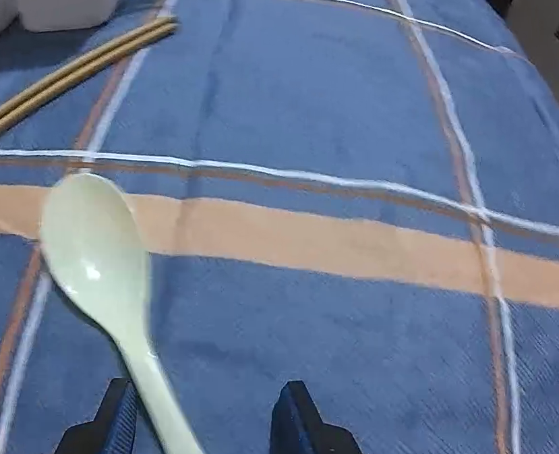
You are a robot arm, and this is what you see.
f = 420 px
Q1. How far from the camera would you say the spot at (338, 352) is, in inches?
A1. 5.4

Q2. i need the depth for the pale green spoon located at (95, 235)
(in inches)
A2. 5.5

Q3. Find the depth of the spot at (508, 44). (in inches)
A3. 12.9

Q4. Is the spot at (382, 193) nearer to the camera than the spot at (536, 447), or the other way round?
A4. spot at (536, 447)

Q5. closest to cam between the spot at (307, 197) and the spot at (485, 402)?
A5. spot at (485, 402)

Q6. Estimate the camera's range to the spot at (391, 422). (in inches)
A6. 5.0

